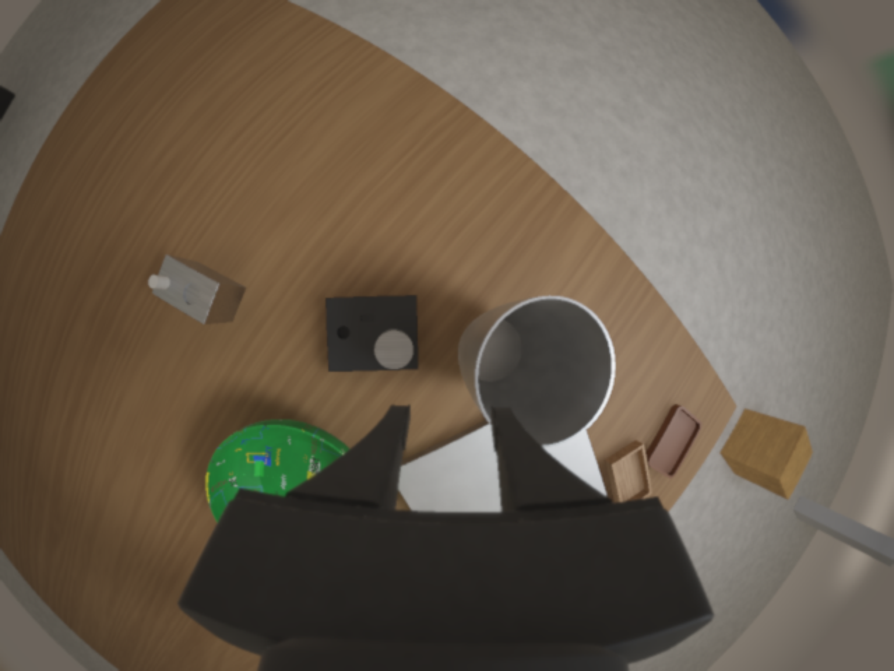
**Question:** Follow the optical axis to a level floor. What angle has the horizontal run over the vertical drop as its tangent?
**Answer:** 9°.

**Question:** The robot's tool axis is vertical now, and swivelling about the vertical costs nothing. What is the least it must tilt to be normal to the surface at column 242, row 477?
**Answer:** 42°.

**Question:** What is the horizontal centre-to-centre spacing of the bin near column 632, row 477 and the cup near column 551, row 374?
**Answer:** 22.2 cm.

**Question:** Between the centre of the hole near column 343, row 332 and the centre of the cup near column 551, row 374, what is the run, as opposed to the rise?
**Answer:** 12.6 cm.

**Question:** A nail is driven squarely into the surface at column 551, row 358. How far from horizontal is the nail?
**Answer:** 8°.

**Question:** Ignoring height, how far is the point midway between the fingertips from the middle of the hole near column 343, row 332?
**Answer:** 6.5 cm.

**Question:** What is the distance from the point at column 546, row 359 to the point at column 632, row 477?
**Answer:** 20.5 cm.

